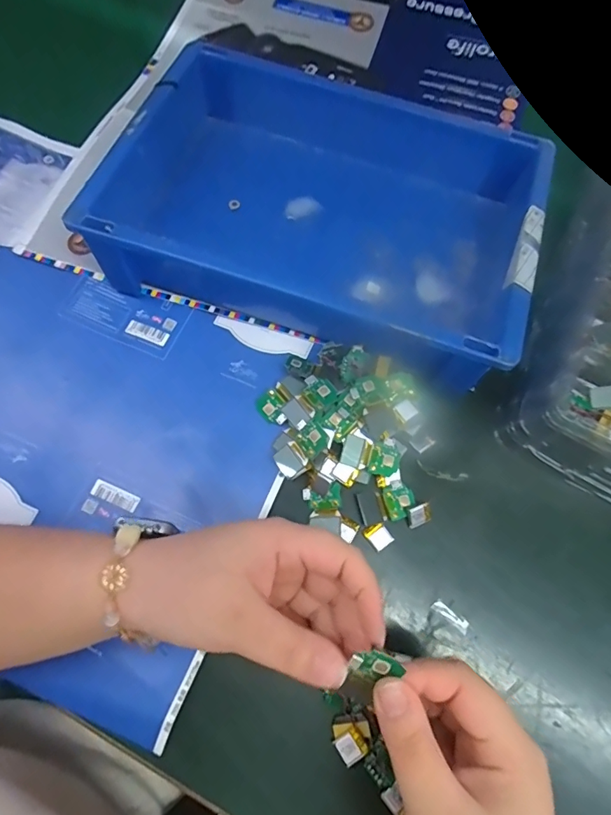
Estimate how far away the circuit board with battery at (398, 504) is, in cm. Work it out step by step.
Edge pixels: (392, 482), (404, 519)
Actual size ≈ 2.6 cm
Size in pixels = √((404 − 392)² + (519 − 482)²) = 39 px
Focal length ≈ 460 px
Depth = focal length × actual size / size in pixels = 460 × 2.6 / 39 = 30.7 cm
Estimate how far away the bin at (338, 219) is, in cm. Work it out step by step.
Edge pixels: (64, 212), (524, 342)
Actual size ≈ 37.2 cm
Size in pixels = √((524 − 64)² + (342 − 212)²) = 478 px
Depth = focal length × actual size / size in pixels = 460 × 37.2 / 478 = 35.8 cm
